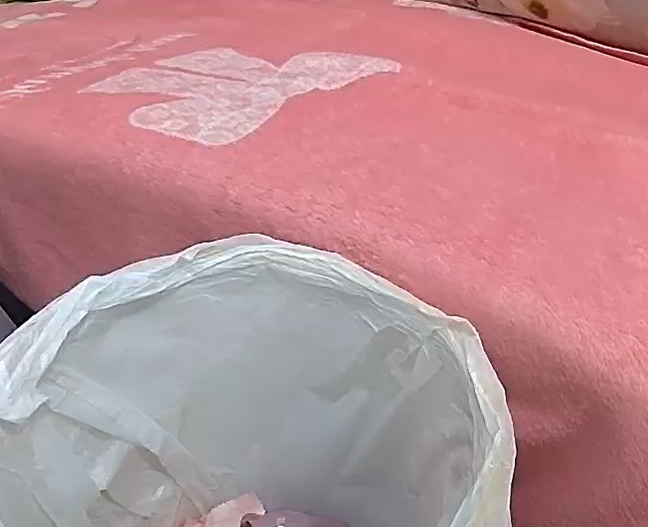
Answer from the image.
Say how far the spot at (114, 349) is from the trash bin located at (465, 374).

7.5 inches.

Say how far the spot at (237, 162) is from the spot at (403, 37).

15.5 inches.

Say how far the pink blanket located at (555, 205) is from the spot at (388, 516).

9.1 inches.

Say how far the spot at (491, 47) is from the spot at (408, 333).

20.1 inches.

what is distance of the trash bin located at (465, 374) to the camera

11.2 inches.

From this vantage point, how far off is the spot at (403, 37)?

27.7 inches.

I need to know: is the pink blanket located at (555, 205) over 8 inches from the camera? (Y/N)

Y.

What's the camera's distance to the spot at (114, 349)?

13.1 inches.

